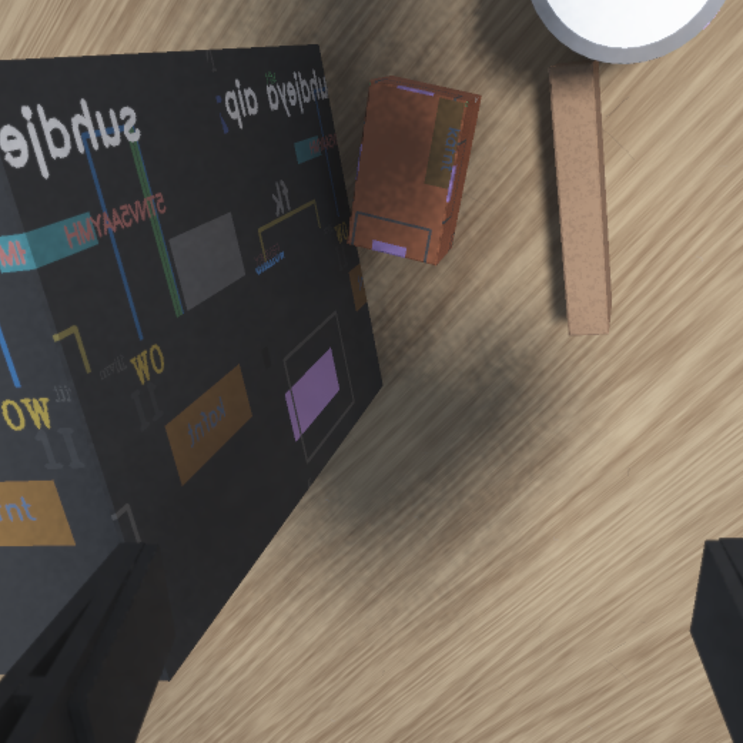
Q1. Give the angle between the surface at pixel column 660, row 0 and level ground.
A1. 0 degrees.

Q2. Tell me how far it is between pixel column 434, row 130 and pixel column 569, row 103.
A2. 0.055 meters.

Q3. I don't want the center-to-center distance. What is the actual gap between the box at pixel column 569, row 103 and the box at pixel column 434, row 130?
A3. 0.033 meters.

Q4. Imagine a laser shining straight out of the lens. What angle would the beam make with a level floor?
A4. 62 degrees.

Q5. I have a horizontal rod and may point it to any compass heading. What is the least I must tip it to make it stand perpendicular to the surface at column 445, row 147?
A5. 90 degrees.

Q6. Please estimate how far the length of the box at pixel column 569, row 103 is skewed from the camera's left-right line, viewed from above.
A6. 81 degrees.

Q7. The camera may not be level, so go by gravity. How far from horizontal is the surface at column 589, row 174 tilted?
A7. 1 degree.

